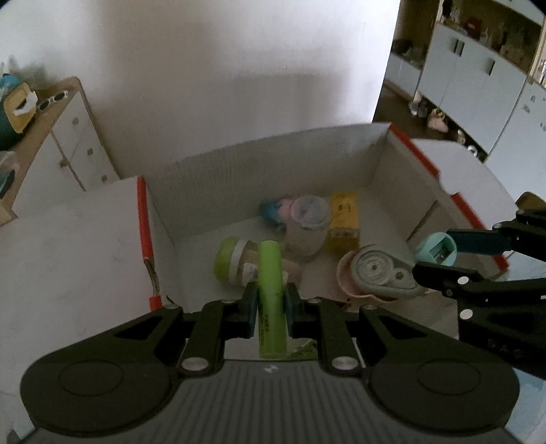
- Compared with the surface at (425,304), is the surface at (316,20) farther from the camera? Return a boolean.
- True
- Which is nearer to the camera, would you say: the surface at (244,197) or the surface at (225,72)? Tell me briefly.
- That would be the surface at (244,197).
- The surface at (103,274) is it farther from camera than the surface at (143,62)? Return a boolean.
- False
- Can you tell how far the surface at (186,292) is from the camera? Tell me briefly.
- That's 9.5 inches.
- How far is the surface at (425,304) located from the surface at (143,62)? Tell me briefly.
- Looks like 38.4 inches.
